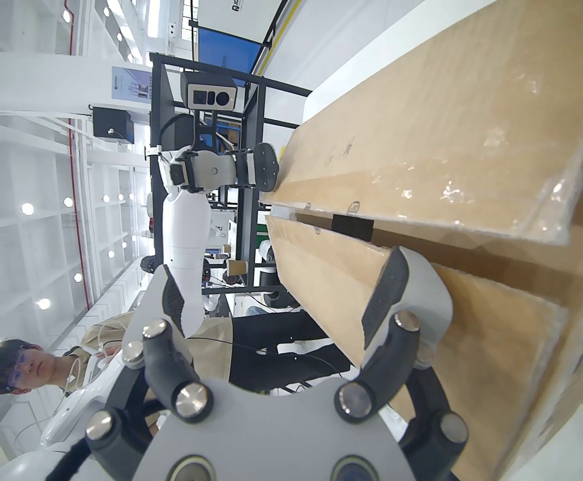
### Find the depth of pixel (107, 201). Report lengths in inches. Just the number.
176.4

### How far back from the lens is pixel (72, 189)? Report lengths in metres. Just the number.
3.888

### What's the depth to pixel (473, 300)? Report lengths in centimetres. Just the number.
8.2

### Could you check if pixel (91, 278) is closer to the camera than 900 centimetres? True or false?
true

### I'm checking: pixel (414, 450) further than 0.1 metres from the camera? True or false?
false

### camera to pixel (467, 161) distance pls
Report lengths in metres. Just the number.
0.085

